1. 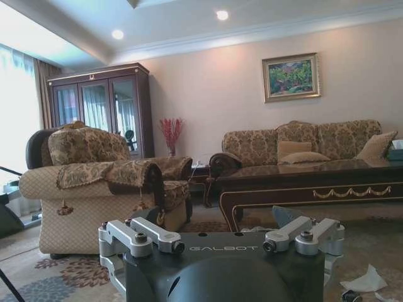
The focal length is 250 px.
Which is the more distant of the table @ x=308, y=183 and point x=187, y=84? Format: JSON {"estimate": "point x=187, y=84"}
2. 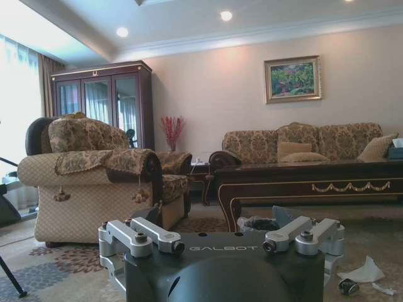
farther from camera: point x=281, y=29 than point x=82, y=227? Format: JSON {"estimate": true}
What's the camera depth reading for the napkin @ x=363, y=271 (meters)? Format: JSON {"estimate_m": 1.1}
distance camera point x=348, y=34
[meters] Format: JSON {"estimate_m": 3.5}
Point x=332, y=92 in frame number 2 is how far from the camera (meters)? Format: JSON {"estimate_m": 3.5}
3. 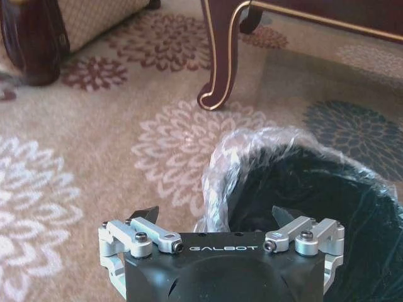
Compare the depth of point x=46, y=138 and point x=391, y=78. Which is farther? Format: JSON {"estimate": "point x=391, y=78"}
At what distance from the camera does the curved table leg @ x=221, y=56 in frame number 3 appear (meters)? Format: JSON {"estimate_m": 0.6}
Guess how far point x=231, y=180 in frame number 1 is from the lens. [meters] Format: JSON {"estimate_m": 1.6}
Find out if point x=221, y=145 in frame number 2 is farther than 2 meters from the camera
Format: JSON {"estimate": true}
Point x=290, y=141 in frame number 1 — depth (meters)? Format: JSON {"estimate_m": 3.3}
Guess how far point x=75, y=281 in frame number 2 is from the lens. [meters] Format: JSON {"estimate_m": 1.2}
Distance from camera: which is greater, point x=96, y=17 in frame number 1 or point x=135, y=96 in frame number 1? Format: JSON {"estimate": "point x=135, y=96 in frame number 1"}
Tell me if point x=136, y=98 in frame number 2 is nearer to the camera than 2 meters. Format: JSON {"estimate": false}
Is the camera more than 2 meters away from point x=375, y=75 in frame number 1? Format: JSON {"estimate": true}
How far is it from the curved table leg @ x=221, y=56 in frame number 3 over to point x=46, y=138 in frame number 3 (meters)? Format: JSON {"estimate_m": 0.5}
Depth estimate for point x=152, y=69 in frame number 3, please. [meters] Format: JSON {"estimate_m": 0.9}
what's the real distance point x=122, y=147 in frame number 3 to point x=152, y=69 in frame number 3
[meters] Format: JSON {"estimate_m": 0.4}
